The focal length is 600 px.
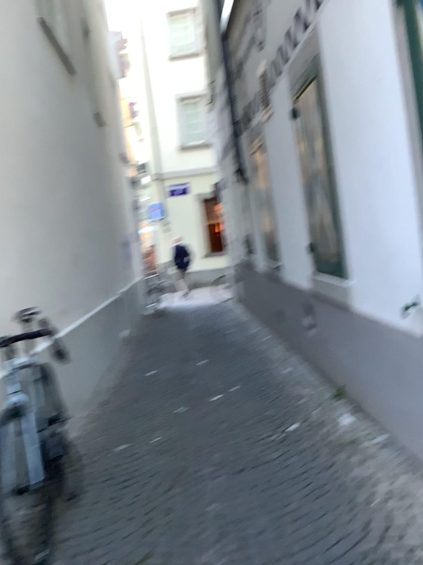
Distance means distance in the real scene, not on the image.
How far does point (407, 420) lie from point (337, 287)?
132 centimetres

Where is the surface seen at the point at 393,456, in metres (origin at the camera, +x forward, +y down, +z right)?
(3.19, 0.93, 0.97)

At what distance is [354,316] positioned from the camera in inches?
151

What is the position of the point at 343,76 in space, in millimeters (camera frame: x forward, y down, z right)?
(3322, -1156, 740)

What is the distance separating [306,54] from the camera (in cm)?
417

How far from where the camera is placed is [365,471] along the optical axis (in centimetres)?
309

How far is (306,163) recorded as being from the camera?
452cm

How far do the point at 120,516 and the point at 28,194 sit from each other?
7.71 ft

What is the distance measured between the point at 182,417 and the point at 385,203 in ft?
7.97

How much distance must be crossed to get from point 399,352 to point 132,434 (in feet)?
6.90

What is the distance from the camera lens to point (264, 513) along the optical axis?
112 inches

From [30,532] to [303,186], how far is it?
3.11 meters

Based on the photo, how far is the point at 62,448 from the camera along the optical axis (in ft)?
12.9

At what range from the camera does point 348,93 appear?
327cm

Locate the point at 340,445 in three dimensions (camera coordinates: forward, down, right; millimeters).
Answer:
(3526, 958, 759)

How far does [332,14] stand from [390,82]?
1026mm

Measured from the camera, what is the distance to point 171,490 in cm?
328

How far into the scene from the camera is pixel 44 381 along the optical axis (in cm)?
385
